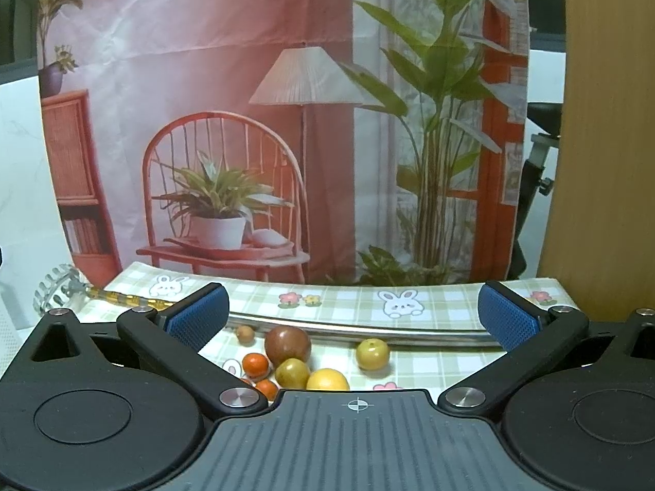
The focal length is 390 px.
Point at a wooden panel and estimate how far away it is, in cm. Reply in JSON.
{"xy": [634, 93], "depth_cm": 48.8}
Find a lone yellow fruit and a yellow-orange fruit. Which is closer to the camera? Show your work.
Lone yellow fruit: at (372, 353), depth ≈ 48.8 cm
Yellow-orange fruit: at (328, 379), depth ≈ 42.6 cm
Comparison: 42.6 < 48.8
Closer to the camera: yellow-orange fruit
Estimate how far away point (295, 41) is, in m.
0.739
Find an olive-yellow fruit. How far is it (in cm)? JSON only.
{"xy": [293, 373], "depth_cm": 44.9}
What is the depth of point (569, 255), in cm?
65.5
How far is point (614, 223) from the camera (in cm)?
56.1
